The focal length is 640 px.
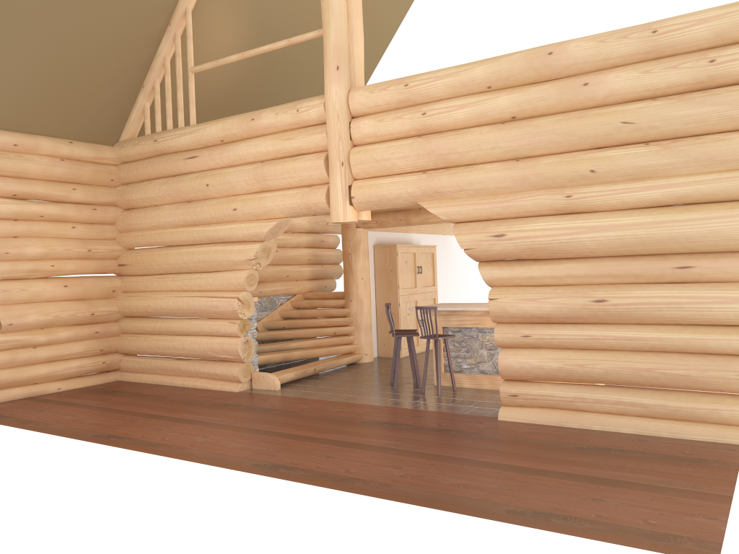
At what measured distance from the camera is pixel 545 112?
25.2ft

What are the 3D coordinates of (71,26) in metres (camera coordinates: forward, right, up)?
(10.05, -4.67, 3.94)

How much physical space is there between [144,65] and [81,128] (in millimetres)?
1582

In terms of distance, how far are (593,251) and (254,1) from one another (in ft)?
27.5

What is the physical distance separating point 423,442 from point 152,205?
284 inches

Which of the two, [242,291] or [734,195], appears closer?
[734,195]

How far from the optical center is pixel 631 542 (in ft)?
14.2

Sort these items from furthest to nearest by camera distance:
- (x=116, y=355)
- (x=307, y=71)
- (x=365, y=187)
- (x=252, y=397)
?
(x=307, y=71) > (x=116, y=355) > (x=252, y=397) > (x=365, y=187)

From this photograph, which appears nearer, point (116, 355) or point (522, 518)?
point (522, 518)

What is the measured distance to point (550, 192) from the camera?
756 cm

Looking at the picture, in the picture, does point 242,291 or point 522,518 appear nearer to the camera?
point 522,518

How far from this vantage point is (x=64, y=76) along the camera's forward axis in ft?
34.4

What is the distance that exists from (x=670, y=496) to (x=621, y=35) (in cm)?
485

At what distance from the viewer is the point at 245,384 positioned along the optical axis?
10528 mm

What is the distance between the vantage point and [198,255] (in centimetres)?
1088

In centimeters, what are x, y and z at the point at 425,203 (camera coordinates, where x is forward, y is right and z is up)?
(850, 74, 98)

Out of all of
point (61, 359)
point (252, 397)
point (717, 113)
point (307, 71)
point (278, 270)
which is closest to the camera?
point (717, 113)

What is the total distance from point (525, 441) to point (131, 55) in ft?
29.8

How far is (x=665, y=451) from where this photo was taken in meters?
6.31

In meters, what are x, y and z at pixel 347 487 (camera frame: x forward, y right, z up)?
(5.61, -0.19, -1.85)

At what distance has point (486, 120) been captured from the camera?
8062 millimetres

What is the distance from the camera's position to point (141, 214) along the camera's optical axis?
38.1 feet

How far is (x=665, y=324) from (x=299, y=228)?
826 centimetres
